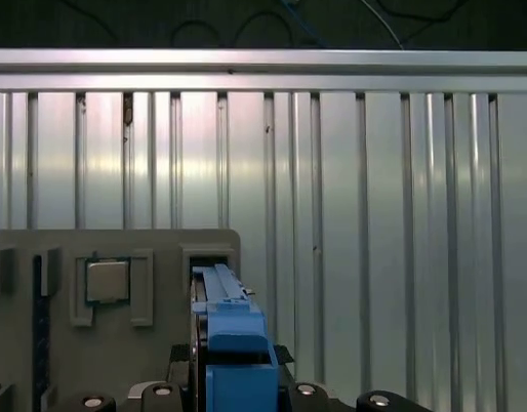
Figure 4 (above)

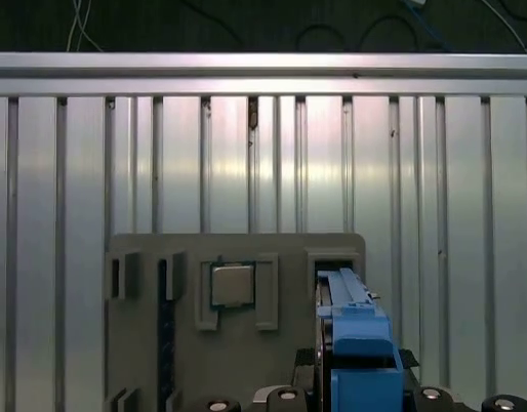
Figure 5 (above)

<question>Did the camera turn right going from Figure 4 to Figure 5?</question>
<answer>no</answer>
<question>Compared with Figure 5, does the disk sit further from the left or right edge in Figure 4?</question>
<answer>right</answer>
